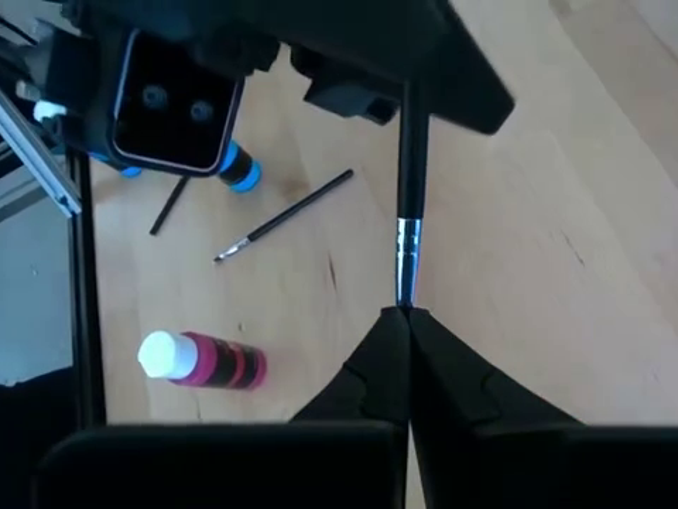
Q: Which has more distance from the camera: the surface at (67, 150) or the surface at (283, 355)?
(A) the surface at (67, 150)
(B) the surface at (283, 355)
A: (A) the surface at (67, 150)
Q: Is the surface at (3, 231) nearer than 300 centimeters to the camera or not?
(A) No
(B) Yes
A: (B) Yes
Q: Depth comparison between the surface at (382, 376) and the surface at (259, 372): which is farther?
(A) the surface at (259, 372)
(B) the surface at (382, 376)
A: (A) the surface at (259, 372)
